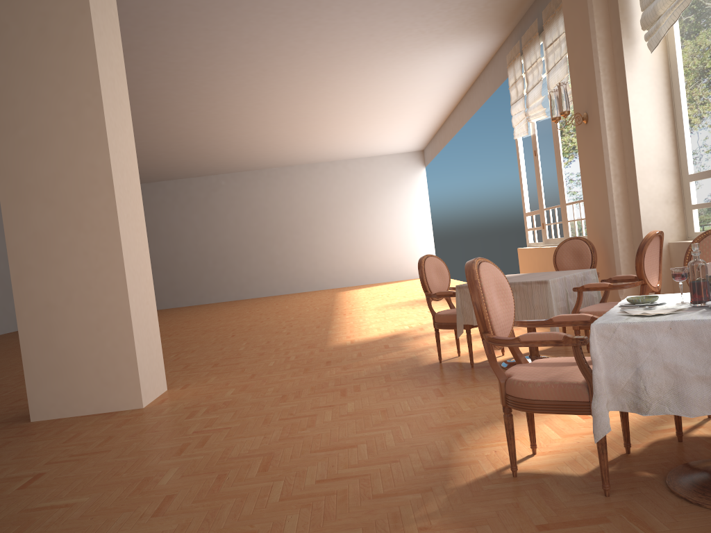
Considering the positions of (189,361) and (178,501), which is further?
(189,361)

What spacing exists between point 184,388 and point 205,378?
0.39 m

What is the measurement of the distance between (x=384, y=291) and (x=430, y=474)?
41.6 feet

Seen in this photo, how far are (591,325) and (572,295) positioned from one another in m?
2.43

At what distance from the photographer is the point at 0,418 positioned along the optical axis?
202 inches

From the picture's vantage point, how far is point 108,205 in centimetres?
482

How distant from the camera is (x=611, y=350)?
208 cm

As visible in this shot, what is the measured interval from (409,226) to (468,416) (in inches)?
636

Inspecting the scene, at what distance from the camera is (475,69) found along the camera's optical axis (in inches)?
428

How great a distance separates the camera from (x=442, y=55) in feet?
32.3

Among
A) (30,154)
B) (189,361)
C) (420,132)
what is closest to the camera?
(30,154)

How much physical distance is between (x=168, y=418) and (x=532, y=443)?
2.69 metres

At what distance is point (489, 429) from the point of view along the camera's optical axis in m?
3.26

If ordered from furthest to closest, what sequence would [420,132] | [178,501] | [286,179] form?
[286,179], [420,132], [178,501]

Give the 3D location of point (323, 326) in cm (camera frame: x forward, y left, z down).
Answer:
(911, 47, 78)

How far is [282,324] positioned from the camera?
400 inches

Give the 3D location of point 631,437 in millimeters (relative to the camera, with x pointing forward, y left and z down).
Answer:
(2893, -1297, 769)

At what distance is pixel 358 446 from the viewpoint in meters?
3.25

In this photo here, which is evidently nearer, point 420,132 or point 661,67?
point 661,67

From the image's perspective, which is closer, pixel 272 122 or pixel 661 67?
pixel 661 67

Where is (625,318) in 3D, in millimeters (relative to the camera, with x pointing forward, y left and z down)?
(2138, -939, 154)

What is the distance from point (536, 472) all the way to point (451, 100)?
11.5m

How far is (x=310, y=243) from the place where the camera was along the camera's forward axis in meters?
19.5
